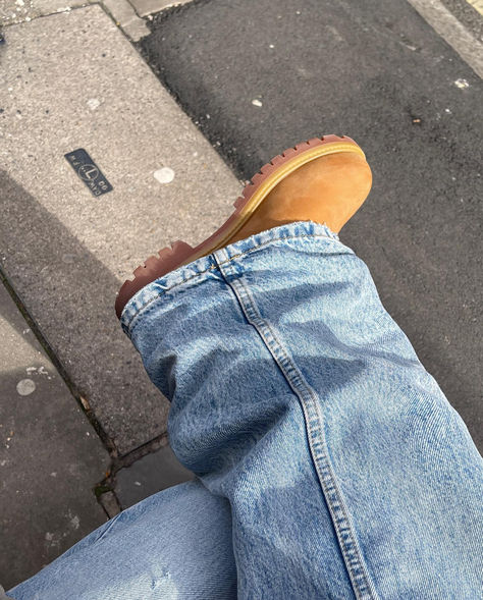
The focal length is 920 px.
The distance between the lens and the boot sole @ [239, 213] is 37.9 inches.
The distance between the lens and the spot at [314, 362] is 30.0 inches.
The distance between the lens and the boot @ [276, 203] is 37.7 inches.
